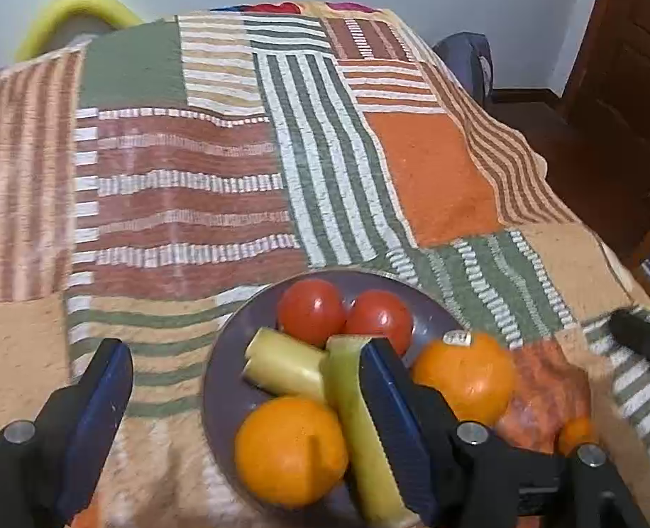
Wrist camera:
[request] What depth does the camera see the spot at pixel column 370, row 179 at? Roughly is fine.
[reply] 17 inches
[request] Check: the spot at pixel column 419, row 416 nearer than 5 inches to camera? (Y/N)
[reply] Y
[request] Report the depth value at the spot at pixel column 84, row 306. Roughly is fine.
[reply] 11 inches
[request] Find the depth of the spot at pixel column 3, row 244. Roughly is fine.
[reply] 12 inches
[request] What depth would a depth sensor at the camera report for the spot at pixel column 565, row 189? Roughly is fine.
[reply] 61 inches
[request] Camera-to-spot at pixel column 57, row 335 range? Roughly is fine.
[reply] 11 inches
